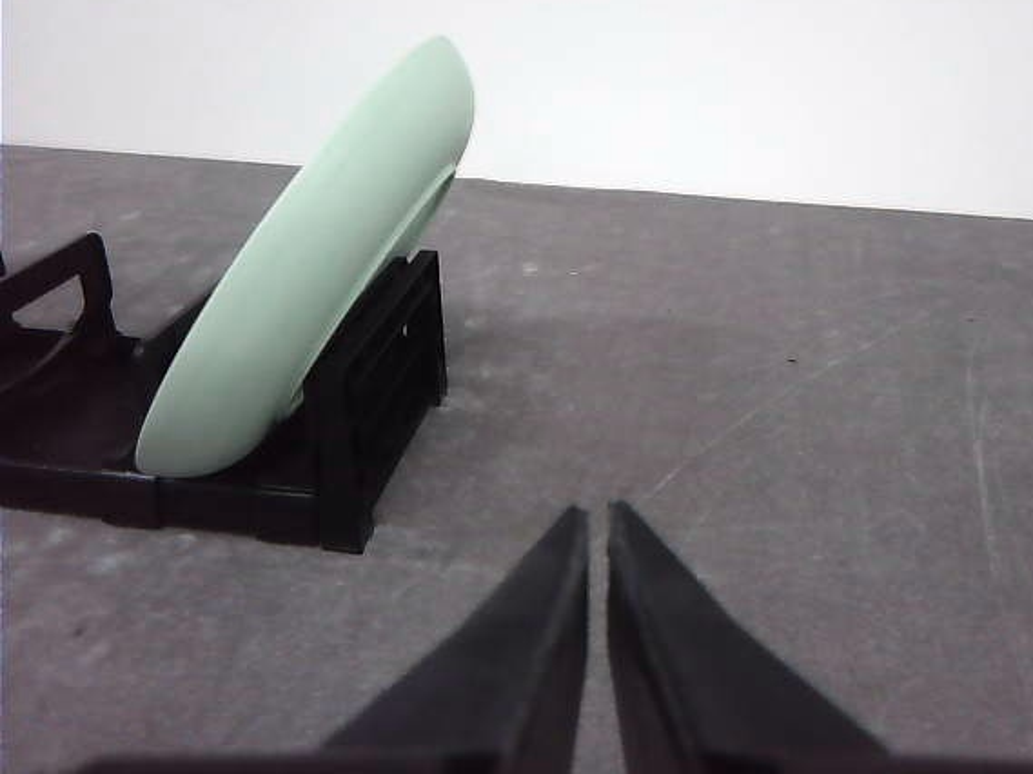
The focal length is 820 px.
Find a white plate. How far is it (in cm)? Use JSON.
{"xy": [353, 211], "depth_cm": 24.3}
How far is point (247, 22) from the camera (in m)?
0.70
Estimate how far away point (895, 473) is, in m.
0.37
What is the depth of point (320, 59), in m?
0.71
